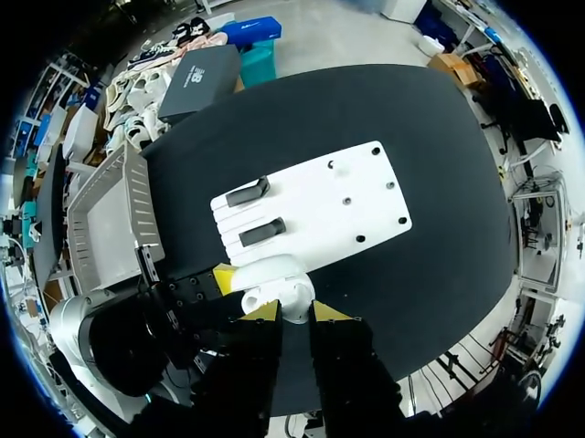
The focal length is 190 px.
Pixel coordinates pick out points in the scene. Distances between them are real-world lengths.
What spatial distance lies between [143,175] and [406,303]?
559 millimetres

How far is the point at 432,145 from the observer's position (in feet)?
0.94

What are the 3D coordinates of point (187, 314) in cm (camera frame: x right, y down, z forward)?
(-8.6, 6.8, 12.5)

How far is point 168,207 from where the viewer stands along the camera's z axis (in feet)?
0.98

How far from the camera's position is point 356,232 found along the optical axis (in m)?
0.28

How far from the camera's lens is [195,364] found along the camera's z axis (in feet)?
0.41

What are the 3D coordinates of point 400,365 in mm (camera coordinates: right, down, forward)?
(231, 302, 300)

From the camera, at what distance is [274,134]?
29.1cm

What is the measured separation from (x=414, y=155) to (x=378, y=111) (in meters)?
0.10

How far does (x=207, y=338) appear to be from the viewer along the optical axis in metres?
0.12

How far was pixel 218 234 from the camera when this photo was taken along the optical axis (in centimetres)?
29.6

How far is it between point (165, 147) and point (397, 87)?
1.626 ft

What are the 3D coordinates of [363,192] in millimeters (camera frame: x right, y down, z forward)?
(103, -56, 283)

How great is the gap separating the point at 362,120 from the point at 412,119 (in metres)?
0.12

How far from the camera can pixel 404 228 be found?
28.3 cm

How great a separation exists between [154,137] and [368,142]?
2.303 ft

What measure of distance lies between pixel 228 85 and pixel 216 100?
4.32 inches

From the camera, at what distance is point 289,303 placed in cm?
10.9
